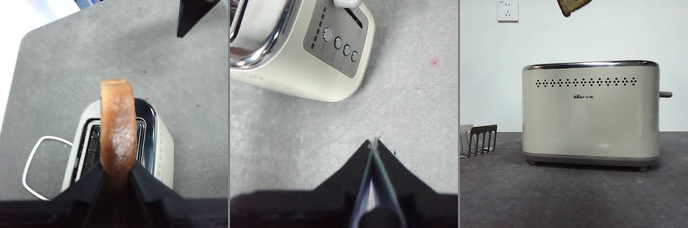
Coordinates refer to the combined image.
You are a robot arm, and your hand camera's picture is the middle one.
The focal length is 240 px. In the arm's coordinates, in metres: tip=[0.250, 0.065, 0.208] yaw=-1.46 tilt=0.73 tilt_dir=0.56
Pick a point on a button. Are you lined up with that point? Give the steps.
Button: at (327, 34)
Where the gripper would land if lowered straight down: (431, 157)
Gap right in the picture: about -0.079 m
Gap up in the picture: about 0.118 m
Picture right, in the arm's axes = (cos(yaw), sin(yaw)) = (cos(-1.46), sin(-1.46)) = (0.111, -0.994)
Picture up, in the arm's axes = (-sin(yaw), cos(yaw)) = (0.994, 0.111)
Move = gap right * picture right + gap up * picture up = -0.079 * (0.111, -0.994) + 0.118 * (0.994, 0.111) = (0.109, 0.092) m
Target = tip + move = (0.250, 0.065) + (0.109, 0.092) = (0.359, 0.157) m
Length of the move = sqrt(0.109^2 + 0.092^2) = 0.143 m
Lined up (within 0.02 m)? 0.143 >= 0.02, so no
